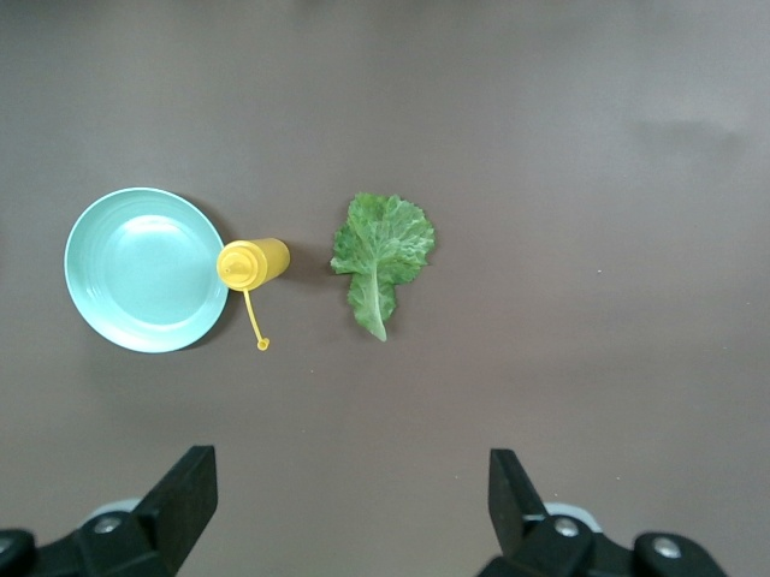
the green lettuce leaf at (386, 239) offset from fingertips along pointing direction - 0.399 meters
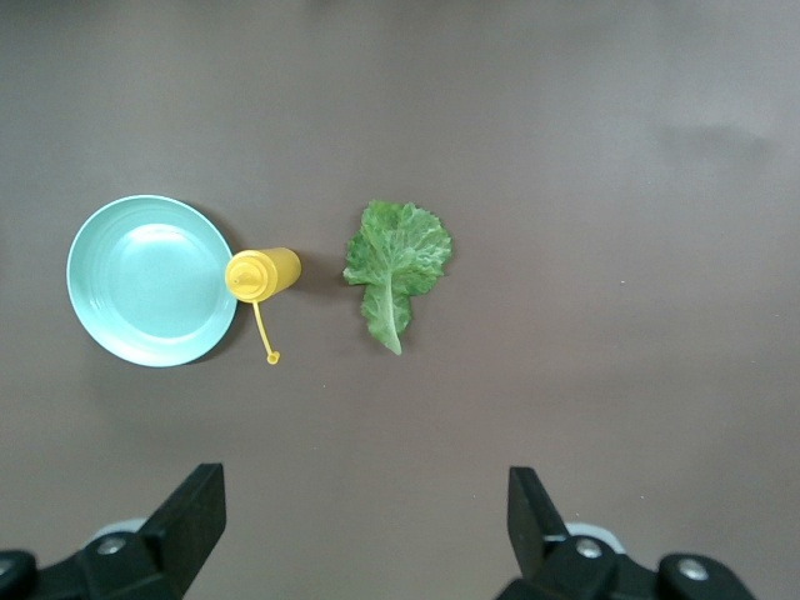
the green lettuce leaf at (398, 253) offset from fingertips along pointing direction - 0.397 meters
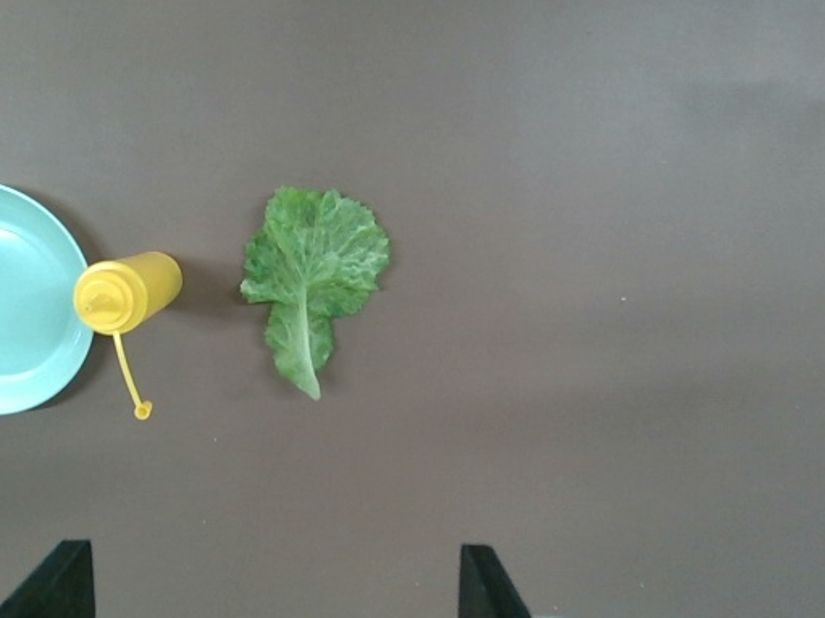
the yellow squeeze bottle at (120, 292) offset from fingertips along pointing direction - 0.235 meters
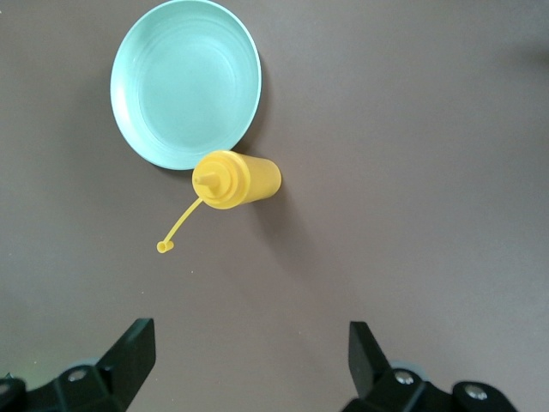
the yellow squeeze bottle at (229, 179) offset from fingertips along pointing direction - 0.096 meters
